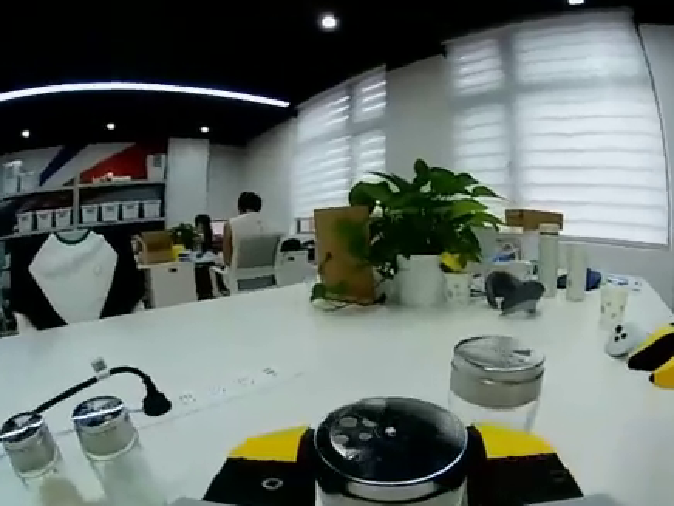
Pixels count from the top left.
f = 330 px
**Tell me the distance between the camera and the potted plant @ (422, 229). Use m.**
0.74 m

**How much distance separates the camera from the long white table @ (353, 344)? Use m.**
0.53 m

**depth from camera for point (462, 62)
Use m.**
2.31 m

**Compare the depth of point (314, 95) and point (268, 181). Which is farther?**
point (268, 181)

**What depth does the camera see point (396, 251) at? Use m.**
0.76 m

